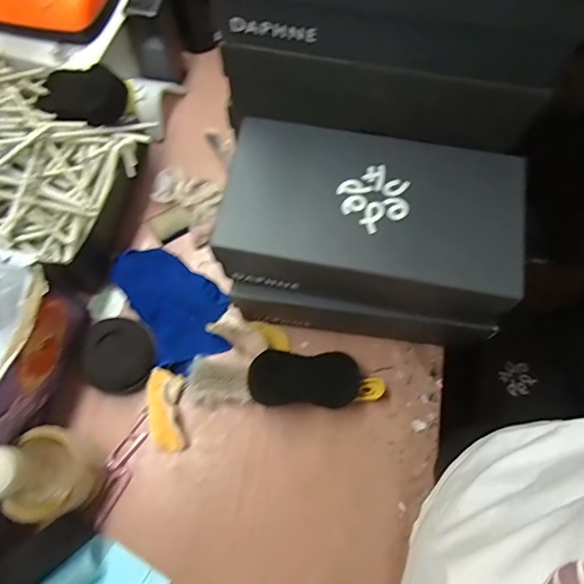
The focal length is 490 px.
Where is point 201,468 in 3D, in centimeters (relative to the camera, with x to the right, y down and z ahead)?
(-10.6, 20.5, 57.6)

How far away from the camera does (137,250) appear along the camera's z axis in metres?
0.655

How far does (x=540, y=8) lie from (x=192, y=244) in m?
0.468

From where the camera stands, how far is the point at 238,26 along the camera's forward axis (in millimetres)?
421

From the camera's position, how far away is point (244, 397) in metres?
0.589

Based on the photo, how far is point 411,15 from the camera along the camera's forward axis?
15.11 inches

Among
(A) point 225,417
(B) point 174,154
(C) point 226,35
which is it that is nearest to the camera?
(C) point 226,35

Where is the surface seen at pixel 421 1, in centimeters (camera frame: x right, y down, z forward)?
(9.7, -21.8, 37.1)

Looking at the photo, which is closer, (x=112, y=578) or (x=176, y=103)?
(x=112, y=578)

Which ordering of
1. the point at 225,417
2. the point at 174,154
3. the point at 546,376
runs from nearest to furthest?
the point at 225,417 < the point at 174,154 < the point at 546,376

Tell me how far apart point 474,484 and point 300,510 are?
220mm

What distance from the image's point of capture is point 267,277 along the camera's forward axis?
532 mm

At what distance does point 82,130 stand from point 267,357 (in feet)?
1.177

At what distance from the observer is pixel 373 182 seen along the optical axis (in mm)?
495

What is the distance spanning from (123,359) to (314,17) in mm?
418

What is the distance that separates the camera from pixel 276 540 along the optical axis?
54.9 cm

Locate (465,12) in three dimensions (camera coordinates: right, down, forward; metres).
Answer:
(0.130, -0.210, 0.372)

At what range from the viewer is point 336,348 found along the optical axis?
2.049 ft

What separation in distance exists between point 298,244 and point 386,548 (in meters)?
0.348

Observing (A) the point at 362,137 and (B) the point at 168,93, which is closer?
(A) the point at 362,137

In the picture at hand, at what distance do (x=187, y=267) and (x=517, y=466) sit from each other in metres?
0.453

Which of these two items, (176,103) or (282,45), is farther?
(176,103)

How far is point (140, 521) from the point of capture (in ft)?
1.823
